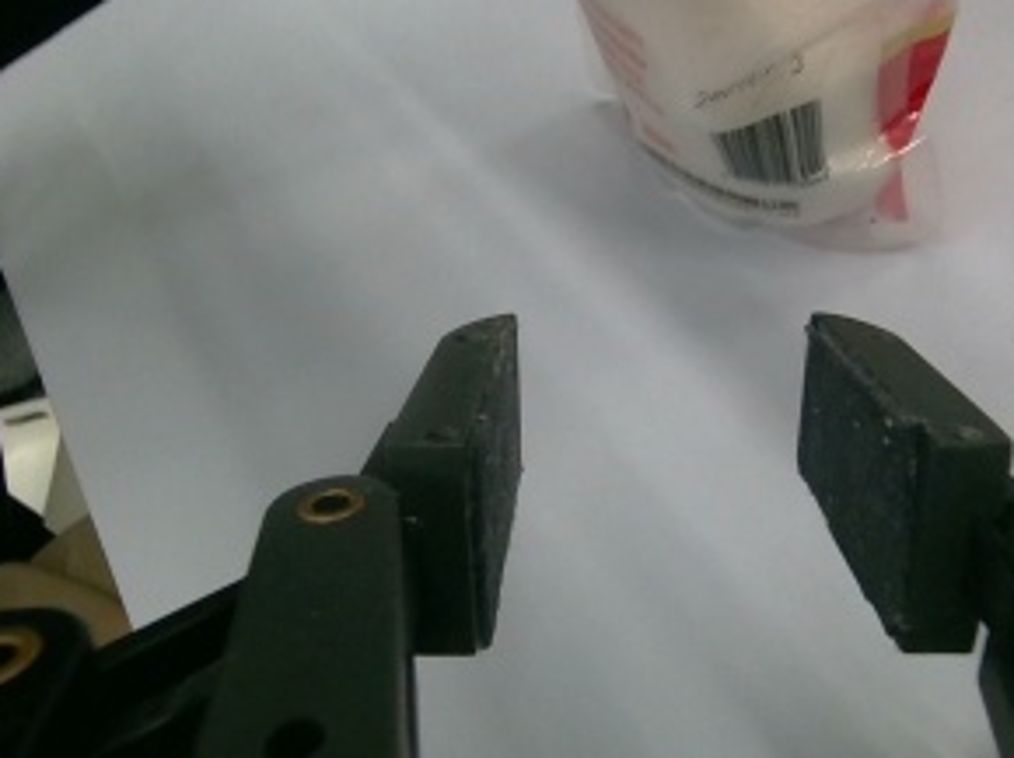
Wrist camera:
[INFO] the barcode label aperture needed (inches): 0.8
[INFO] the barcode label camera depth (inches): 6.7
